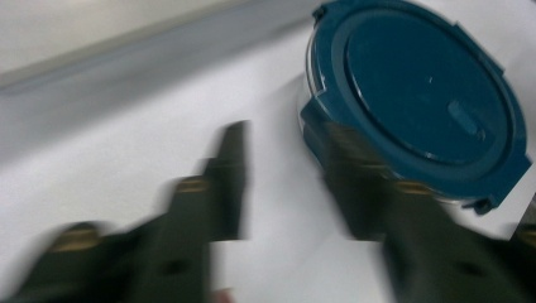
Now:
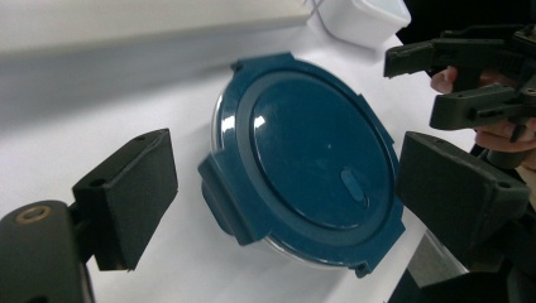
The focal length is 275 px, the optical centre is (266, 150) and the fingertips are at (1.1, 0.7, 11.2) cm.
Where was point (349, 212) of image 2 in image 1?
[463, 147]
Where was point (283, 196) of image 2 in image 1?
[391, 133]
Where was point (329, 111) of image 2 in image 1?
[424, 45]
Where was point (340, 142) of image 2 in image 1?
[442, 74]
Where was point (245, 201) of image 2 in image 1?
[354, 138]
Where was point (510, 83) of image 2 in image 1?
out of view
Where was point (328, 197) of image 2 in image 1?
[437, 132]
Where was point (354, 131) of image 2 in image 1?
[455, 63]
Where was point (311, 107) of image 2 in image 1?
[404, 43]
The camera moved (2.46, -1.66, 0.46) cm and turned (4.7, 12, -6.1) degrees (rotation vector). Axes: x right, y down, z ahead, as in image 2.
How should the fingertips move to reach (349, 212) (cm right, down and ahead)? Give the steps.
In image 1: (463, 147)
Lens distortion: small
With the camera's turn undone = (463, 147) rotated by (-4.7, -12, 6.1) degrees = (385, 185)
Parallax in x = 385 - 349 = 36 px
Pixels from centre = 385 - 266 = 119 px
Depth = (focal length * move right - pixels from centre * move ahead) / parallax = (275 * 2.46 - 119 * 0.46) / 36 = (676.5 - 54.74) / 36 = 621.76 / 36 = 17.3 cm
Right of the camera = (x - centre x) * depth / focal length = (349 - 266) * 17.3 / 275 = 5.2 cm
Down from the camera = (y - centre y) * depth / focal length = (212 - 150) * 17.3 / 275 = 3.9 cm
Offset = (right, down, depth) - fingertips = (5.2, 3.9, 17.3) - (1.1, 0.7, 11.2) = (4.1, 3.2, 6.1) cm
If I closed now, would that point be between the fingertips? no
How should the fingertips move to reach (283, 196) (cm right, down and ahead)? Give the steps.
In image 1: (391, 133)
Lens distortion: small
With the camera's turn undone = (391, 133) rotated by (-4.7, -12, 6.1) degrees = (327, 166)
Parallax in x = 327 - 283 = 44 px
Pixels from centre = 327 - 266 = 61 px
Depth = (focal length * move right - pixels from centre * move ahead) / parallax = (275 * 2.46 - 61 * 0.46) / 44 = (676.5 - 28.06) / 44 = 648.44 / 44 = 14.7 cm
Right of the camera = (x - centre x) * depth / focal length = (283 - 266) * 14.7 / 275 = 0.9 cm
Down from the camera = (y - centre y) * depth / focal length = (196 - 150) * 14.7 / 275 = 2.5 cm
Offset = (right, down, depth) - fingertips = (0.9, 2.5, 14.7) - (1.1, 0.7, 11.2) = (-0.2, 1.8, 3.5) cm
If I closed now, would that point be between the fingertips? no
